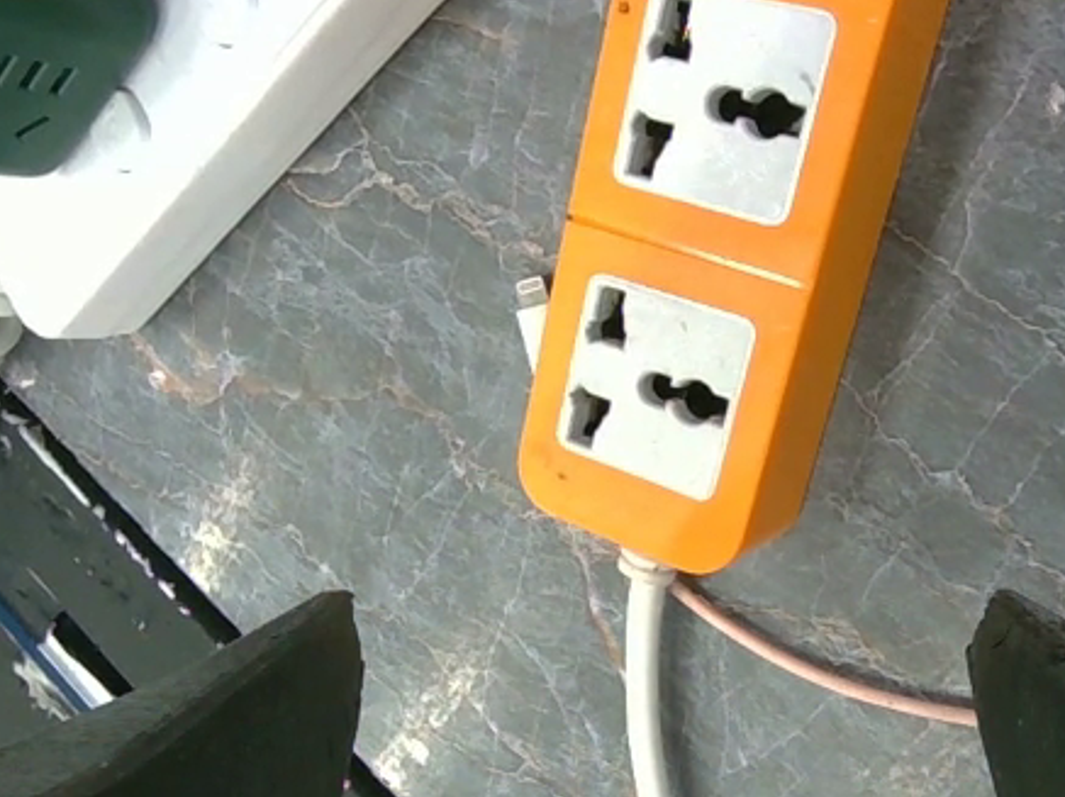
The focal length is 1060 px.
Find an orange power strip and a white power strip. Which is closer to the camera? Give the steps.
Orange power strip: at (778, 3), depth ~ 16.6 cm
White power strip: at (298, 1), depth ~ 20.7 cm
Depths: 16.6 < 20.7
Answer: orange power strip
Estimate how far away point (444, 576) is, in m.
0.257
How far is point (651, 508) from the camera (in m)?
0.193
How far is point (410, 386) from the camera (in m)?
0.250
